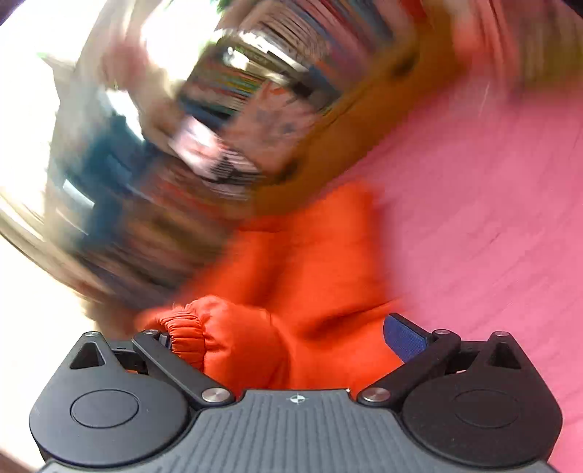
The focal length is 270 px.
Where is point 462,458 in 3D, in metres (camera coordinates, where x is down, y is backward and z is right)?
(0.038, -0.032, 0.030)

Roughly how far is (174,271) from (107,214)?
193 millimetres

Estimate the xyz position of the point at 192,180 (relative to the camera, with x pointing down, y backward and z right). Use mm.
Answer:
(-118, -427, -174)

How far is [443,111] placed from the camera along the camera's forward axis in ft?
0.883

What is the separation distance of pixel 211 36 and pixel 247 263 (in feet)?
1.190

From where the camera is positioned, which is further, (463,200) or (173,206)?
(173,206)

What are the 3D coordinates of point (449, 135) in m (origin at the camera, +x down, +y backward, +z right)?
(-0.126, -0.246, 0.164)

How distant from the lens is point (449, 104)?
264mm

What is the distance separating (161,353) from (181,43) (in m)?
0.523

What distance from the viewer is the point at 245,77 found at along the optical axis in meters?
0.364

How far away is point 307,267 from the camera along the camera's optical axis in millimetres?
244

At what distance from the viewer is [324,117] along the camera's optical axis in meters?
0.346

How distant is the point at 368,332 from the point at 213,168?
0.358 metres

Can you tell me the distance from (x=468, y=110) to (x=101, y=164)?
22.80 inches

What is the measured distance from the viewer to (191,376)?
2.49 inches

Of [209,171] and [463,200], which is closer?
[463,200]

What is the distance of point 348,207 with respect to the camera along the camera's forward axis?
0.239 metres

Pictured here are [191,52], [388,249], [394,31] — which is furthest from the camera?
[191,52]

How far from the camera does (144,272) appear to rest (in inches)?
21.12

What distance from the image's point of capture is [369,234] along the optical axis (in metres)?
0.220

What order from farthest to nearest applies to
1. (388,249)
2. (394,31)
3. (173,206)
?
(173,206)
(394,31)
(388,249)

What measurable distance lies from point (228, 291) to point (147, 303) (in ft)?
1.360

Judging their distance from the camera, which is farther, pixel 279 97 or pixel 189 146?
pixel 189 146
